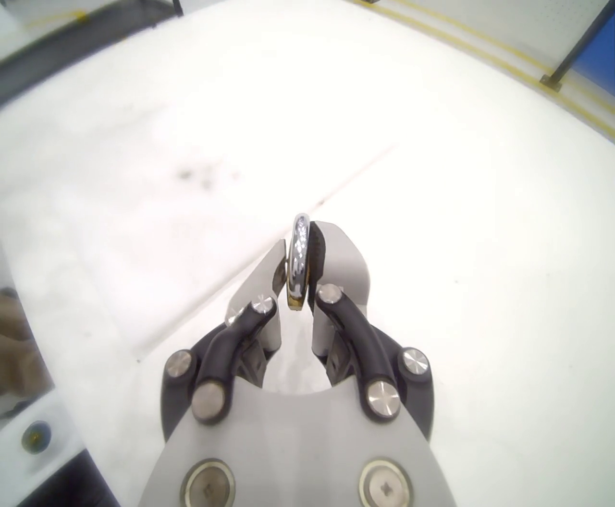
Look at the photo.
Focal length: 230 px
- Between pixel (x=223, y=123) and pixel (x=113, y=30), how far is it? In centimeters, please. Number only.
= 100.4
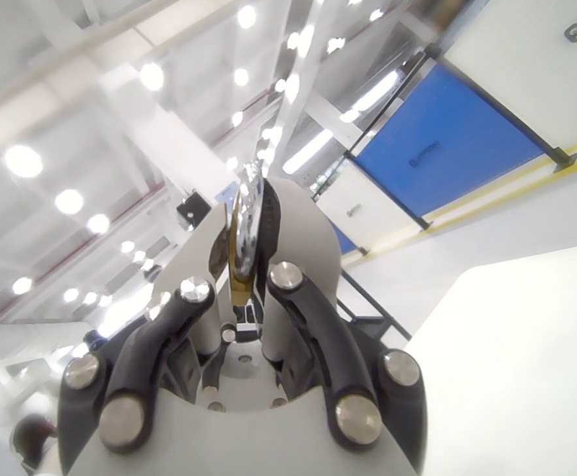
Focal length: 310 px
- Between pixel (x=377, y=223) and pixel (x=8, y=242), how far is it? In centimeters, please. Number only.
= 489.4
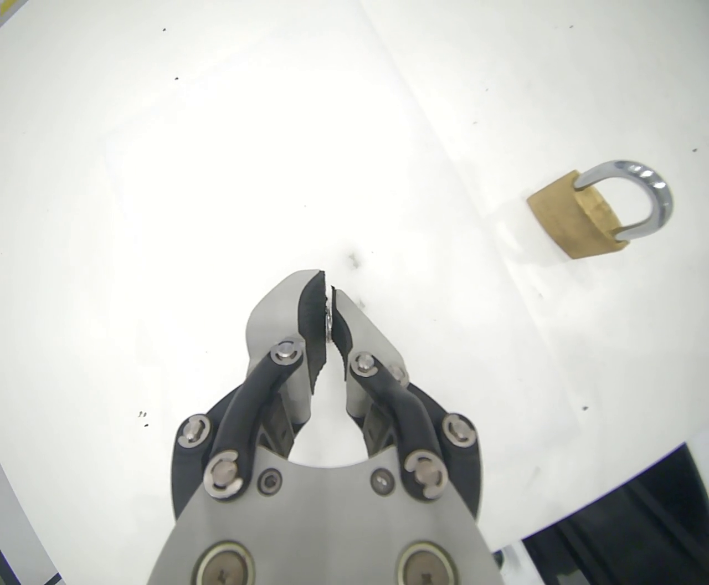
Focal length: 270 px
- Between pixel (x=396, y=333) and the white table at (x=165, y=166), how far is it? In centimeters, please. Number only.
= 18.9
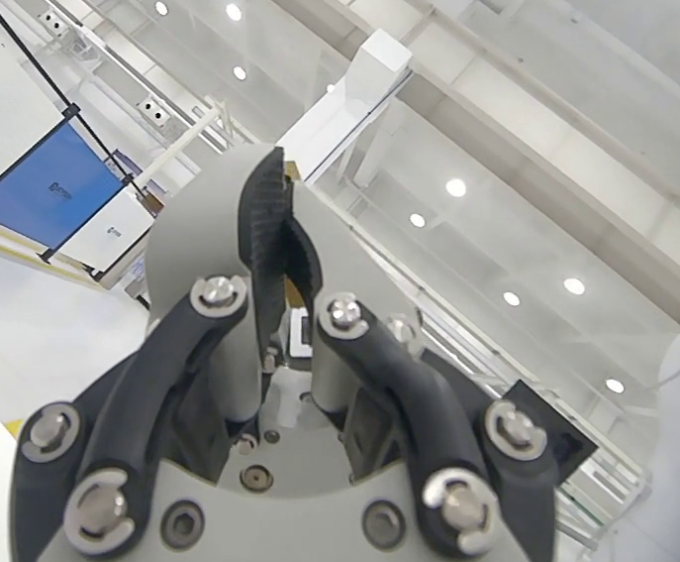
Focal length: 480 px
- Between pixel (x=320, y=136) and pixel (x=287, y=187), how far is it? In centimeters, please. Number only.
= 456.7
